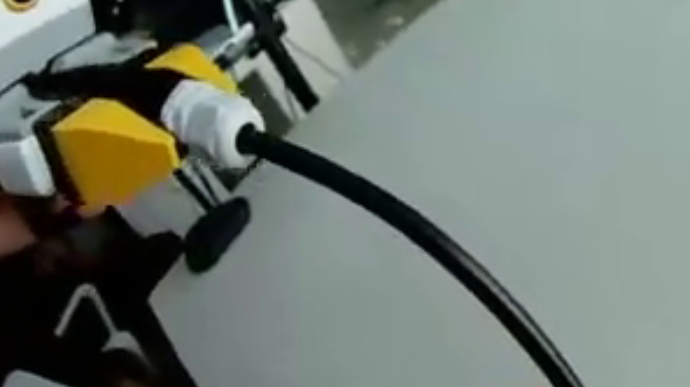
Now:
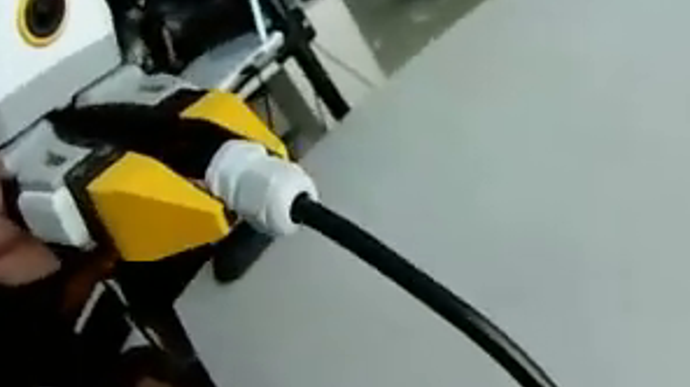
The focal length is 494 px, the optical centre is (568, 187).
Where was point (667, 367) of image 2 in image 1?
[643, 326]
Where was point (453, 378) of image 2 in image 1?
[426, 349]
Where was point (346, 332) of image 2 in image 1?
[319, 311]
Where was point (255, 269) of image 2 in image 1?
[229, 254]
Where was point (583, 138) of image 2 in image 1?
[553, 114]
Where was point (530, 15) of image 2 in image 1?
[499, 3]
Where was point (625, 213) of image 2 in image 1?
[596, 181]
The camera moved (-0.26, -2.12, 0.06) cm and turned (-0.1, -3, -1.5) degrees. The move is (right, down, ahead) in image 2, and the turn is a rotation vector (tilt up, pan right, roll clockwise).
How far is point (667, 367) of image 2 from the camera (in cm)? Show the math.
In image 1: (643, 326)
Lens distortion: too large to triangulate
Depth ≈ 23.6 cm
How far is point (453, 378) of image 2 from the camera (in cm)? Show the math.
In image 1: (426, 349)
Lens distortion: too large to triangulate
Depth ≈ 26.8 cm
